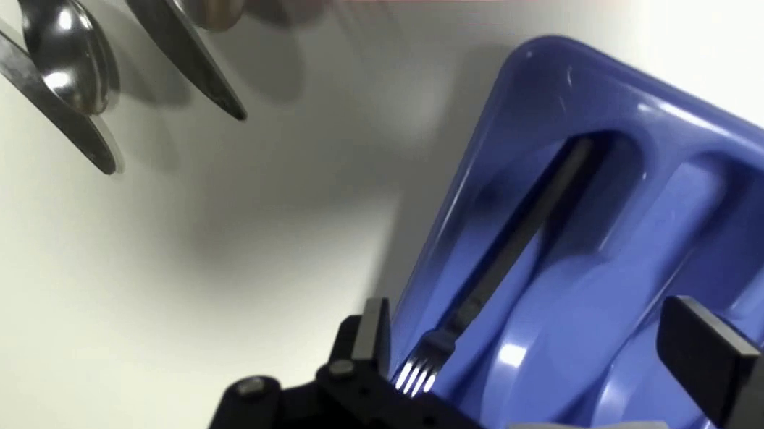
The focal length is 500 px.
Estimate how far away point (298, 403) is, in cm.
11.2
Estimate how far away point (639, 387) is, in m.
0.301
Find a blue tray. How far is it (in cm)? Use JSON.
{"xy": [550, 87], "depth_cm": 19.1}
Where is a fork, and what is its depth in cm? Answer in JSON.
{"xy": [503, 258], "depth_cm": 26.4}
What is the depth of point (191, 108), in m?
0.254
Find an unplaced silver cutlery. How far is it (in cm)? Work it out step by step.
Pixel: (193, 59)
Edge pixels: (175, 66), (205, 45)
Apparent span = √((205 - 175)² + (66 - 45)²) = 37 px
Real span ≈ 1.9 cm
Depth = focal length · real span / apparent span = 500 · 1.9 / 37 = 25.7 cm
